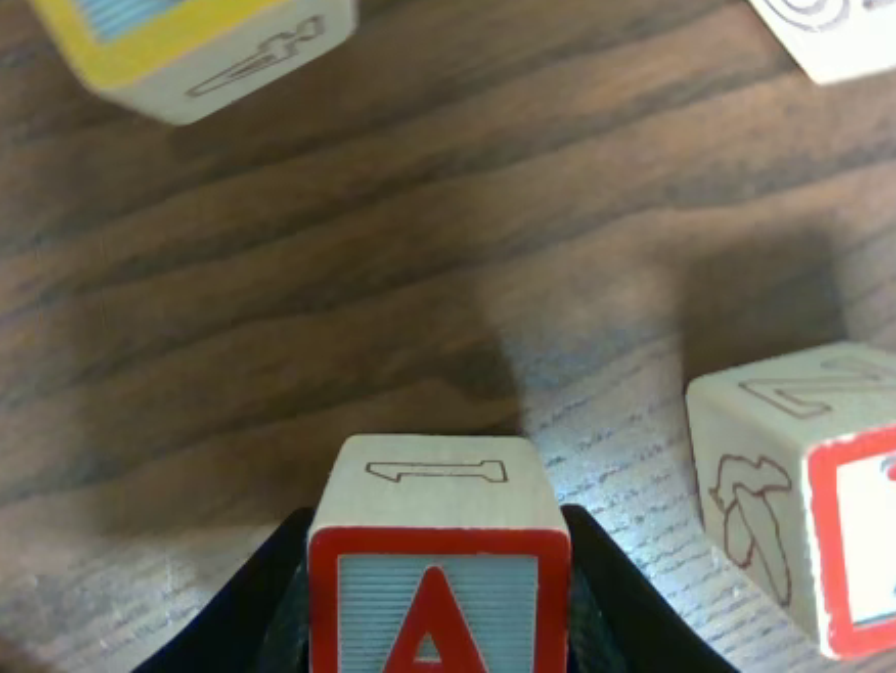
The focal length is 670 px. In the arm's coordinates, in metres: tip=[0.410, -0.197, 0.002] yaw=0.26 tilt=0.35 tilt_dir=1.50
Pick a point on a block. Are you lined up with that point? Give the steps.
Block: pixel (862, 446)
Going straight down, the gripper lands at: (425, 540)
Error right in the image ≈ 0.051 m
Error up in the image ≈ 0.020 m
Image right, in the arm's axes = (cos(yaw), sin(yaw)) = (cos(0.26), sin(0.26)) = (0.966, 0.257)
Image up, in the arm's axes = (-sin(yaw), cos(yaw)) = (-0.257, 0.966)
Move = error right × image right + error up × image up = 0.051 × (0.966, 0.257) + 0.020 × (-0.257, 0.966) = (0.044, 0.032) m
Goal = tip + move = (0.410, -0.197) + (0.044, 0.032) = (0.454, -0.165) m
Distance to move = √(0.044² + 0.032²) = 0.054 m
Lined up (within 0.02 m)? 0.054 ≥ 0.02, so no
